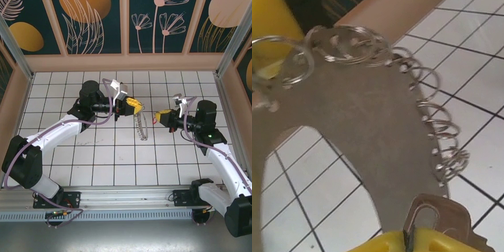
* **the flat grey metal tag at (341, 136) range from camera:** 5.7 in.
* **the spot at (379, 62) range from camera:** 5.6 in.
* **the spot at (312, 86) range from camera:** 5.4 in.
